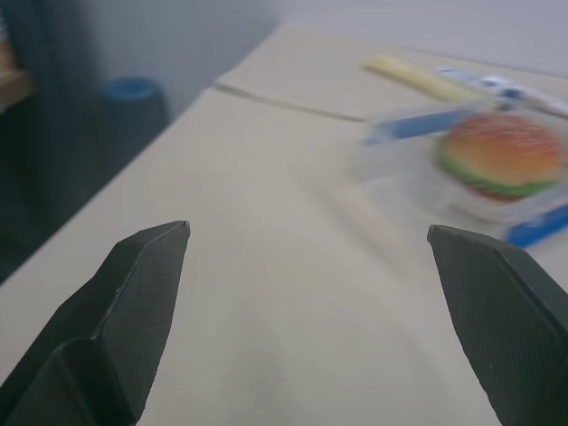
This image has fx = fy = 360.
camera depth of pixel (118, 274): 6.7 cm
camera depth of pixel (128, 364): 6.4 cm
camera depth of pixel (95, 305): 6.1 cm
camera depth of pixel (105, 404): 6.1 cm
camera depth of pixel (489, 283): 7.3 cm
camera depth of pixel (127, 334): 6.5 cm
